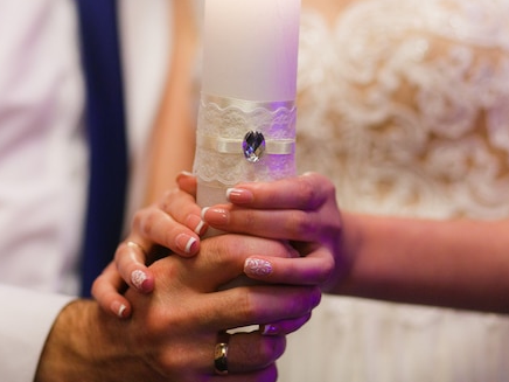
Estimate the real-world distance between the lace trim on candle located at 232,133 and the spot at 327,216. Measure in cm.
11.9
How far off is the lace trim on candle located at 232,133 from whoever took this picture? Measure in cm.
80.8
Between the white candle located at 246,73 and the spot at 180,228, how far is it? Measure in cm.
13.9
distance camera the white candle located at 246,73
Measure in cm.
80.2
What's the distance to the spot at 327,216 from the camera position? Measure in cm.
87.9
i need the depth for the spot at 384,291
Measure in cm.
99.2
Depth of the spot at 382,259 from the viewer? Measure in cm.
98.3
